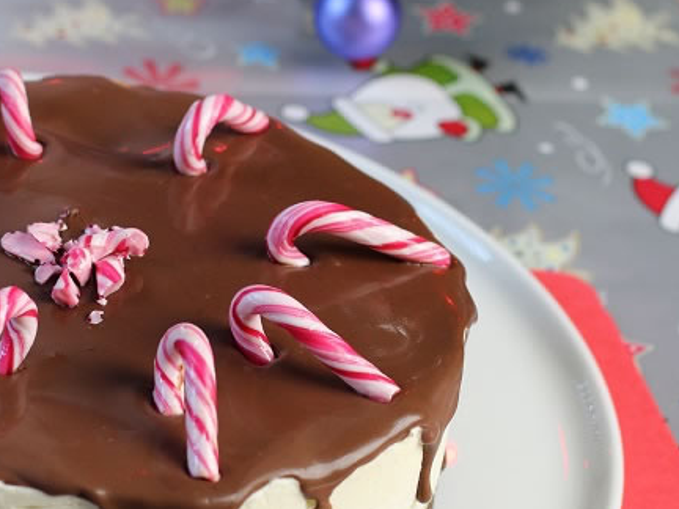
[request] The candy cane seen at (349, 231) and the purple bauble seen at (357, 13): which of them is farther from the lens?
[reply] the purple bauble
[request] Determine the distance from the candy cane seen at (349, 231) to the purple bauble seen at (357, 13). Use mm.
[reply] 246 millimetres
